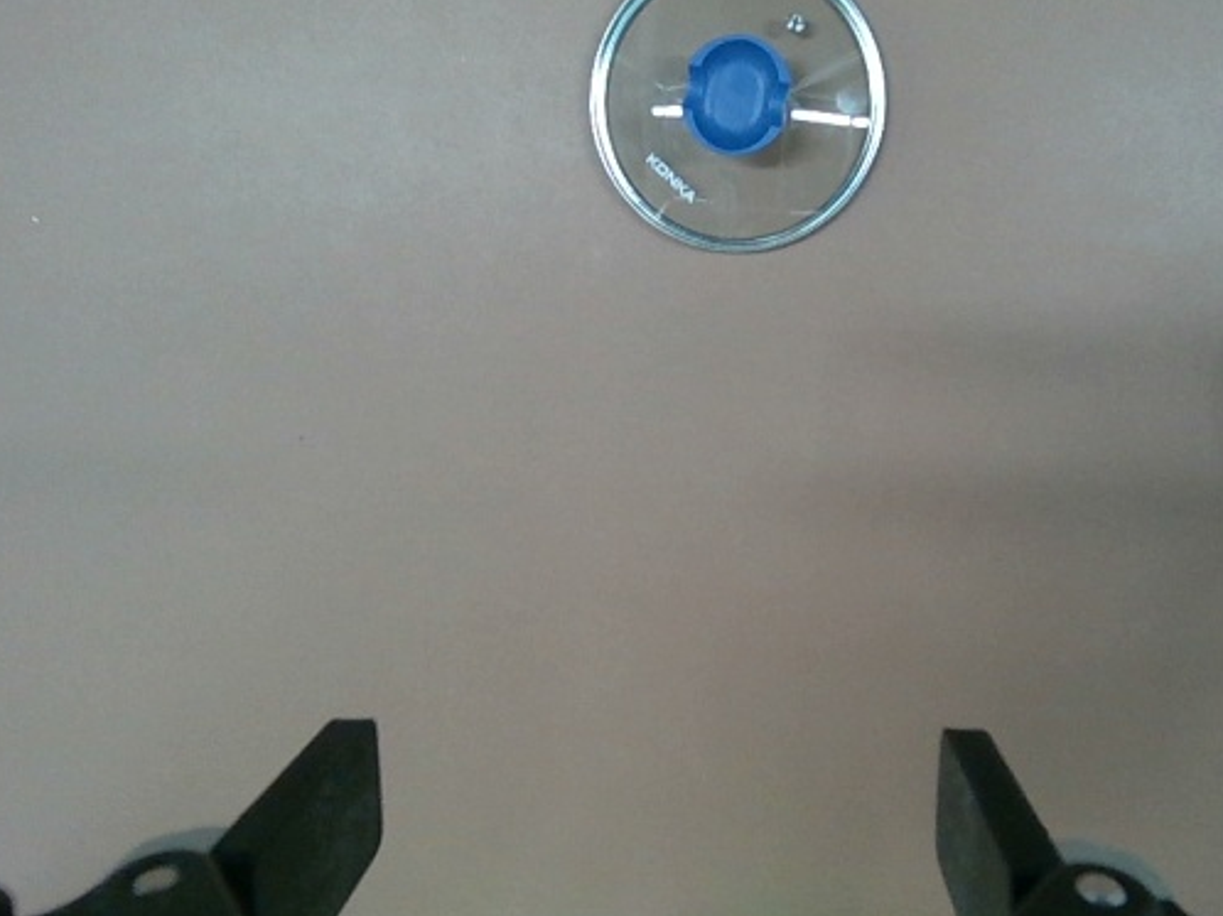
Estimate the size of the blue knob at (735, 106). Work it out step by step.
Physical span ~ 6.1 cm
Opposite edges: (730, 152), (745, 35)
Span in pixels = sqrt((745 - 730)**2 + (152 - 35)**2) = 118 px
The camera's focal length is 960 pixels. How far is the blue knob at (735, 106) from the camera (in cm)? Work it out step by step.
Depth = focal length * physical span / span in pixels = 960 * 6.1 / 118 = 49.6 cm
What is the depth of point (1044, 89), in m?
0.556
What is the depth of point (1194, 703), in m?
0.633
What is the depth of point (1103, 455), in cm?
60.1
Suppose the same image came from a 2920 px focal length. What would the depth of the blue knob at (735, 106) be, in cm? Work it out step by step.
Depth = focal length * physical span / span in pixels = 2920 * 6.1 / 118 = 150.9 cm
